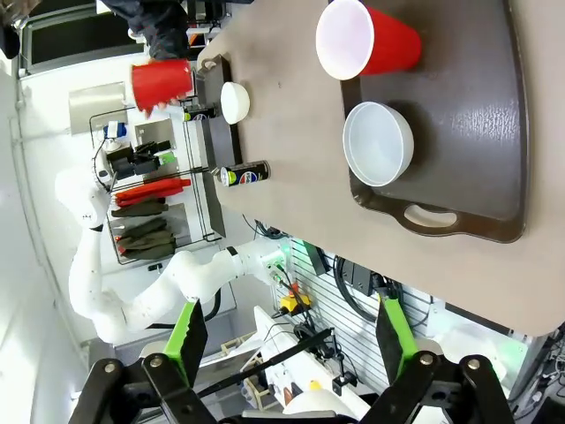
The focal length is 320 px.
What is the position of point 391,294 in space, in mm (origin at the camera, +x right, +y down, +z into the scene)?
(248, 173, 691)

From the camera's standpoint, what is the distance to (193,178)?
4159 mm

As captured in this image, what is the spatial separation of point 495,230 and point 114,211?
421.9 centimetres

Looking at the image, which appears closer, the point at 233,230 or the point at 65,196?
the point at 65,196

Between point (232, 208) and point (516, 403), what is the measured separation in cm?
105.5

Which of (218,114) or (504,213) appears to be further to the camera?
(218,114)

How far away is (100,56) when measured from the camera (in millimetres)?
3298

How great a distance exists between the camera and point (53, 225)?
3564mm

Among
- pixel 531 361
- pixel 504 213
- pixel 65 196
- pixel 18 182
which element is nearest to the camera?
pixel 504 213

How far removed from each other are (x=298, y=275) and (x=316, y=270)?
0.156m

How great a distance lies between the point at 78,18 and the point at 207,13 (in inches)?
83.36

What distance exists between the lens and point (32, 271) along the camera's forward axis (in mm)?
3090

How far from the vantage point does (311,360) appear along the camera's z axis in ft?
3.373

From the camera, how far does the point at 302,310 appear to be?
108.2cm

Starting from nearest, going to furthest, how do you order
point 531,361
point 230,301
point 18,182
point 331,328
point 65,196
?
point 531,361, point 65,196, point 331,328, point 18,182, point 230,301

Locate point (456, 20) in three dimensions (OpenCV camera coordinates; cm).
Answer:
(20.3, -23.2, 28.4)

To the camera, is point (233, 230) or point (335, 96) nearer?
point (335, 96)

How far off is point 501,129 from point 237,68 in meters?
0.717

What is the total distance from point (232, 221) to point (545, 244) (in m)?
3.688

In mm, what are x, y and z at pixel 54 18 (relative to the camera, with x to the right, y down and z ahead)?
(-3006, -2621, 2794)

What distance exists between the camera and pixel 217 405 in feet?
7.432

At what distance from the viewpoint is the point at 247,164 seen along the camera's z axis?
2.635 ft

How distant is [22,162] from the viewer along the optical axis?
10.202 feet
